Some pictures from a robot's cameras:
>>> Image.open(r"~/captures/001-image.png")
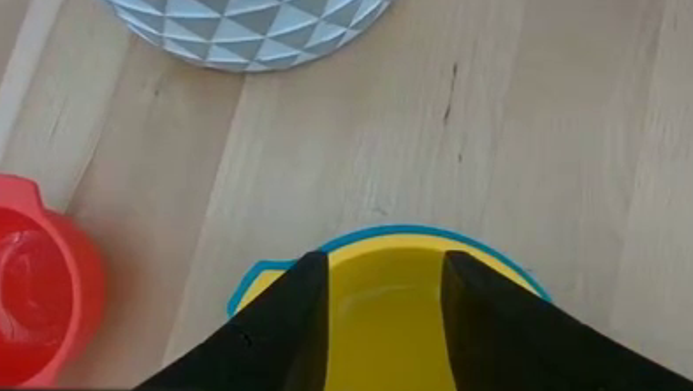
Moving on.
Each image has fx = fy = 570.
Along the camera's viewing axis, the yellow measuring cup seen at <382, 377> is 6.7 inches out.
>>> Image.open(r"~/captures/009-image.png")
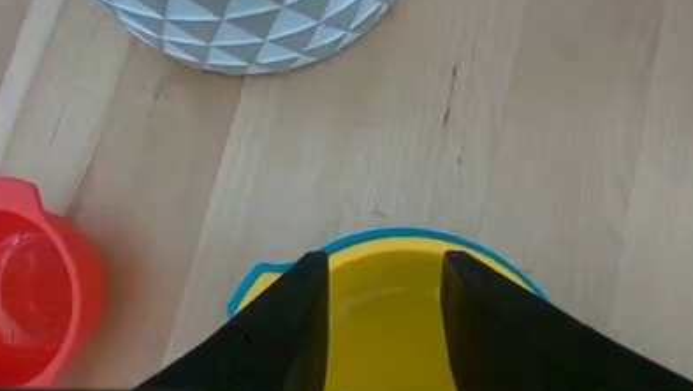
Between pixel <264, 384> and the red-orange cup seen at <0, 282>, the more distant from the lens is the red-orange cup seen at <0, 282>.
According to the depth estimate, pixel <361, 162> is 8.1 inches from the camera.
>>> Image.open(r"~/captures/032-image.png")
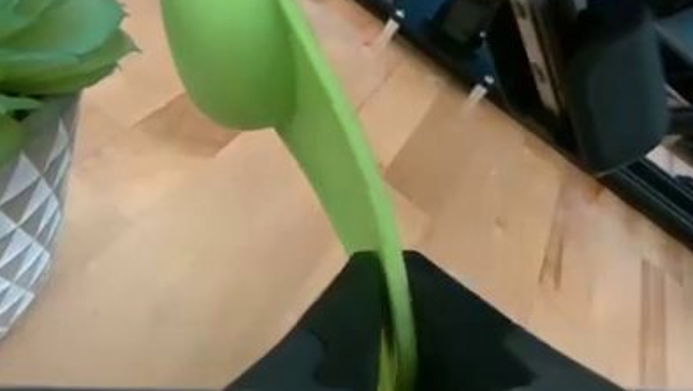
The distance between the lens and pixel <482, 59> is 22.5 inches.
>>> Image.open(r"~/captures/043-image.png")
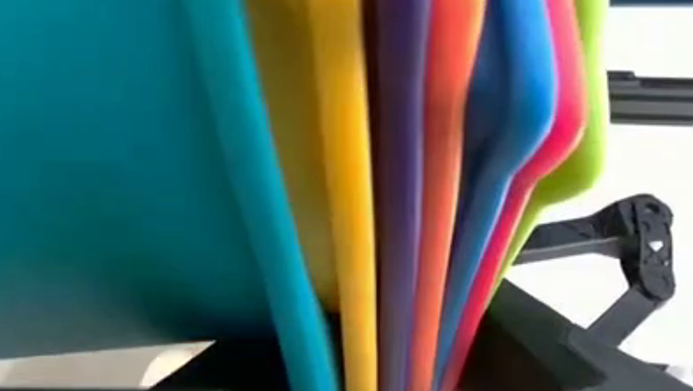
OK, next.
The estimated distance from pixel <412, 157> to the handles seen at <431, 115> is 0.2 inches.
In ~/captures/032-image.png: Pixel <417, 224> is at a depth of 16.4 inches.
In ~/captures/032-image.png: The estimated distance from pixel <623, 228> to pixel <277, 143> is 14.0 inches.
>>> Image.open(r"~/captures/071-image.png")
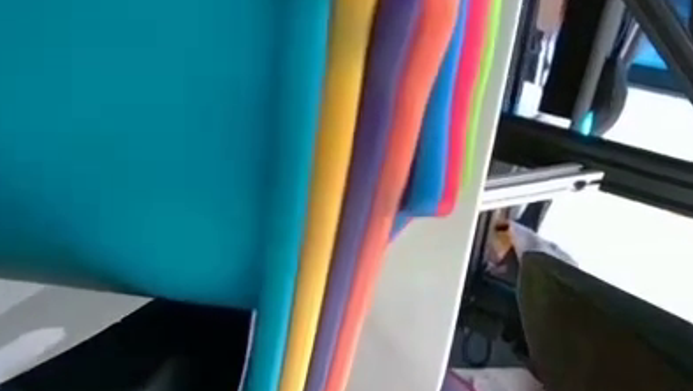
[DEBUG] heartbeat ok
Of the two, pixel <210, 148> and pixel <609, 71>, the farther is pixel <609, 71>.
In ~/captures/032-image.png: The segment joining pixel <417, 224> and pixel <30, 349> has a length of 10.2 inches.
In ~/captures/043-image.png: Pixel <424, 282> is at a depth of 2.7 inches.
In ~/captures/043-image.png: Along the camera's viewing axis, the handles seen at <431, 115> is 2.5 inches out.
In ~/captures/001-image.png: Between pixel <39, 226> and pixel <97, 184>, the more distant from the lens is pixel <97, 184>.
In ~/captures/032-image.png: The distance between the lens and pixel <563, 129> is 7.0 inches.
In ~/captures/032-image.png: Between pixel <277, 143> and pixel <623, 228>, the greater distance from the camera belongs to pixel <623, 228>.
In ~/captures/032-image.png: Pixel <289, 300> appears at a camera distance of 12.8 inches.
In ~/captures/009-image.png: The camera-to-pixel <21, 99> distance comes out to 8.5 inches.
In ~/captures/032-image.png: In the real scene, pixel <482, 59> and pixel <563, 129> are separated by 16.4 inches, point to point.
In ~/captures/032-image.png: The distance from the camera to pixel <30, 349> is 9.7 inches.
